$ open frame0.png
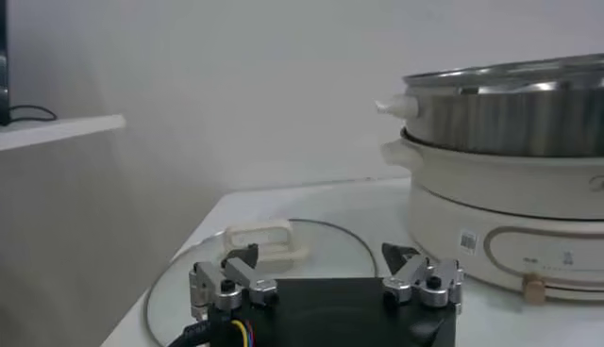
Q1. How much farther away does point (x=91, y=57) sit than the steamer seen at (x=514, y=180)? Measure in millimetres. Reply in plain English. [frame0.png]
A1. Roughly 376 millimetres farther from the camera.

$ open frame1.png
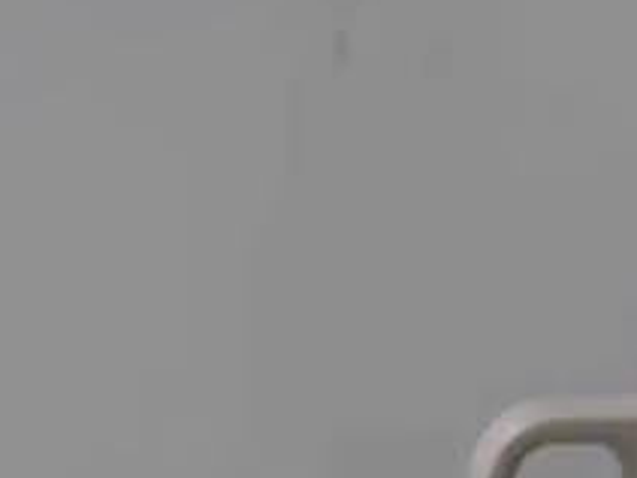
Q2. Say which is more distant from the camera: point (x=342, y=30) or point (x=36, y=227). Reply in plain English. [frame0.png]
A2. point (x=36, y=227)

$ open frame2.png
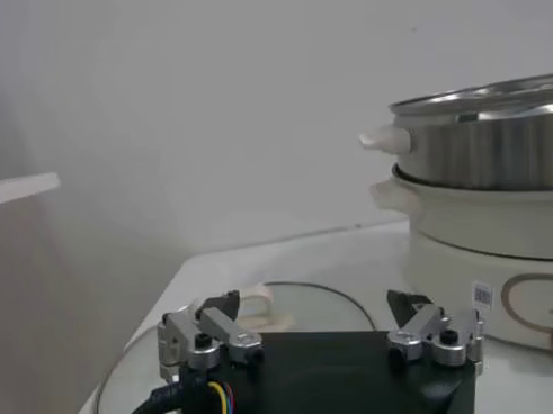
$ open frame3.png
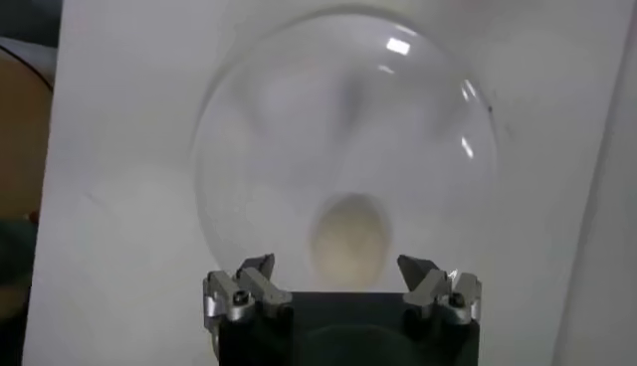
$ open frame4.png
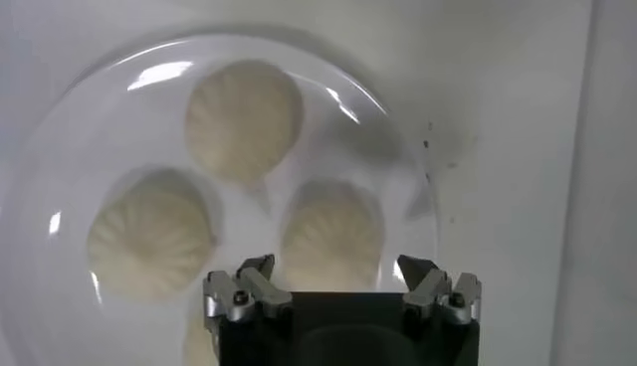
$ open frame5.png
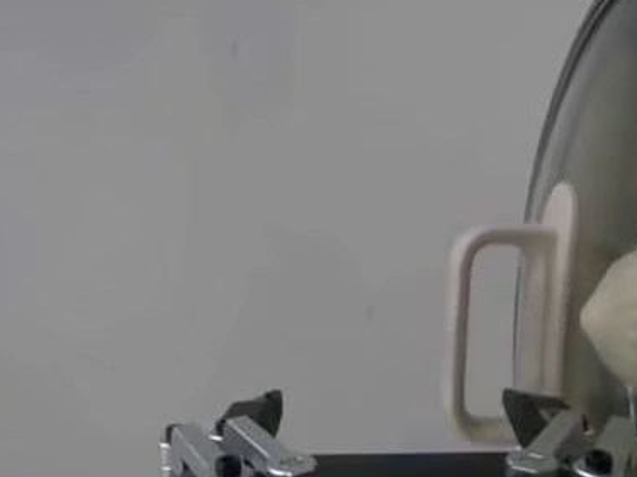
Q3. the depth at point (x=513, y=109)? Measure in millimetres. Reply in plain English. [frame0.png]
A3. Estimated at 262 millimetres.

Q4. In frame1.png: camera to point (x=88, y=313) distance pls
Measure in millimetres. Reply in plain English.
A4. 532 millimetres.

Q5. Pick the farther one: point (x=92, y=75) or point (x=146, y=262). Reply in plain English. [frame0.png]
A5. Point (x=146, y=262) is the farther one.

